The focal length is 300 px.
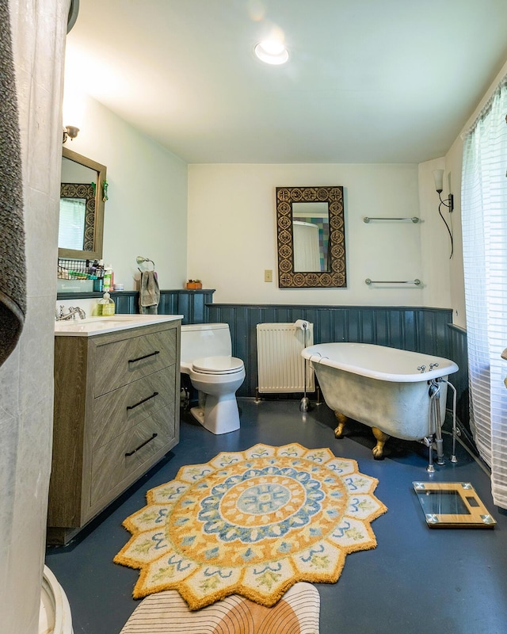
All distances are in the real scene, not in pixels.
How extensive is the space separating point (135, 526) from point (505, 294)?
6.83 ft

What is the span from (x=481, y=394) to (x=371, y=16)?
2051 mm

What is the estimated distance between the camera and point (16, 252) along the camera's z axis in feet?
1.21

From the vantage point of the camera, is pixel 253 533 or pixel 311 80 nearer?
pixel 253 533

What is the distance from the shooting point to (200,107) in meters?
2.10

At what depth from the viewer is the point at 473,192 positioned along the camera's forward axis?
187 cm

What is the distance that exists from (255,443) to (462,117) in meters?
2.82

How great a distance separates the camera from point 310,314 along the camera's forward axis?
3047 mm

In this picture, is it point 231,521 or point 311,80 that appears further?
point 311,80

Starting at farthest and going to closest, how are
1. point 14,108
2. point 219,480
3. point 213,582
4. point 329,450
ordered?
point 329,450 → point 219,480 → point 213,582 → point 14,108

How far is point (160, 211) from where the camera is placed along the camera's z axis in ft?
8.96

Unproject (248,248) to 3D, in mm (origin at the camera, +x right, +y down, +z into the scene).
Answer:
(-54, -724, 3117)

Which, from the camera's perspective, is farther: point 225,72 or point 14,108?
point 225,72

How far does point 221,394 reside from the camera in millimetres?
2273

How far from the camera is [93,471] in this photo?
1.28 metres

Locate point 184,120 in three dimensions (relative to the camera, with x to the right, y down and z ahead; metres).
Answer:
(-0.54, -1.52, 2.29)

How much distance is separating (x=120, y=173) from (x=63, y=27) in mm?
1804

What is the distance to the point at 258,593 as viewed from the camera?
40.5 inches

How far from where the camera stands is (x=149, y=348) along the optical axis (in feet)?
5.44

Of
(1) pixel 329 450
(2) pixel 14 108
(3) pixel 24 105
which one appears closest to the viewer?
(2) pixel 14 108

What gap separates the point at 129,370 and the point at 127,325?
231mm

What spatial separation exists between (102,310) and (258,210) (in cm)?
187

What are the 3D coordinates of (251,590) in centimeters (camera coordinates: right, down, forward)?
(-1, 96, 104)
